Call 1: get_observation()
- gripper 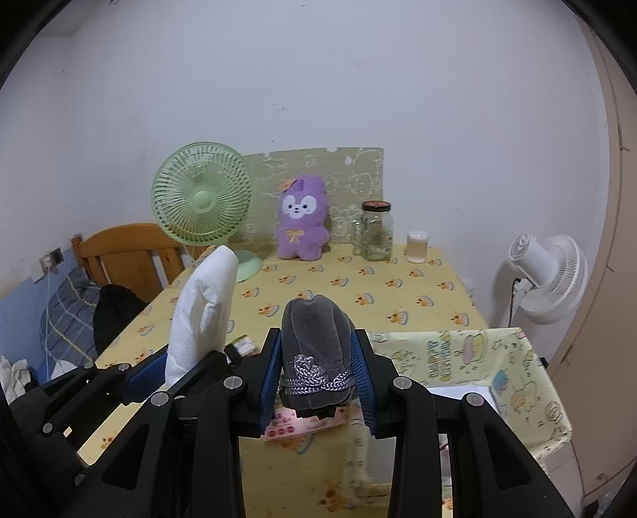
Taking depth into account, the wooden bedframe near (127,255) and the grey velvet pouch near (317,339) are 42.9 inches apart.
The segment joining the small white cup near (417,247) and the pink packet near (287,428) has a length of 20.0 inches.
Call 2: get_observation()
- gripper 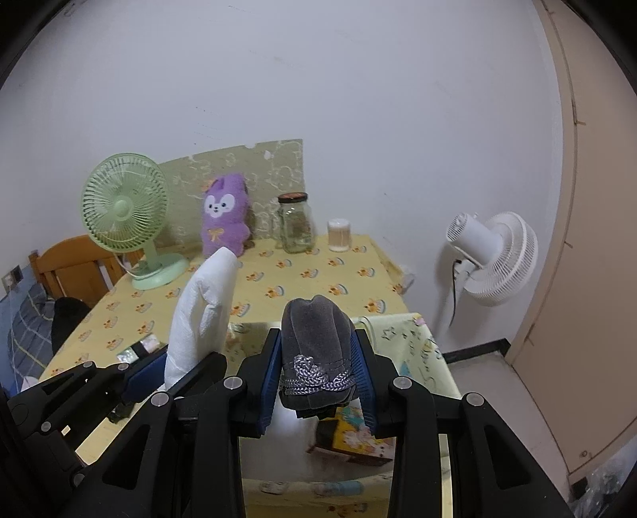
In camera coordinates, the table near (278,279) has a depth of 20.0 inches.
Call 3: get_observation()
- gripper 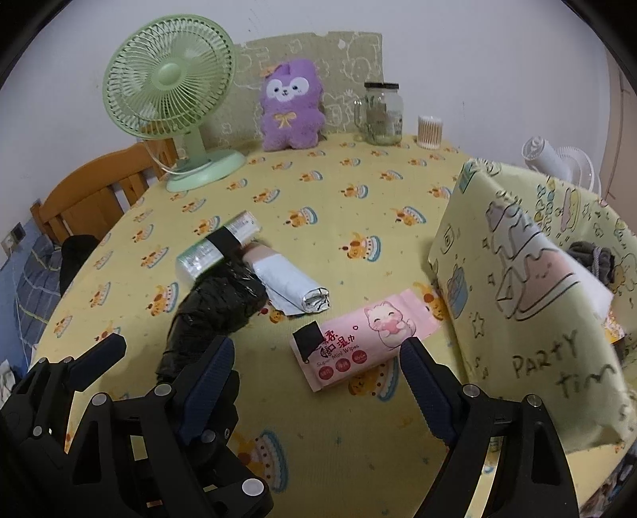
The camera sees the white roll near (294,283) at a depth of 6.6 inches.
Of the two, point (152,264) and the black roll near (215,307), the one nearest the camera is the black roll near (215,307).
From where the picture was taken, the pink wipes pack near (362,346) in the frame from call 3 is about 5.6 inches away.
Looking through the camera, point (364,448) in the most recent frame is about 4.2 inches away.
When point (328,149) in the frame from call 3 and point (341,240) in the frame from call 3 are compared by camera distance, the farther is point (328,149) in the frame from call 3.
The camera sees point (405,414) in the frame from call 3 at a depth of 4.6 inches.
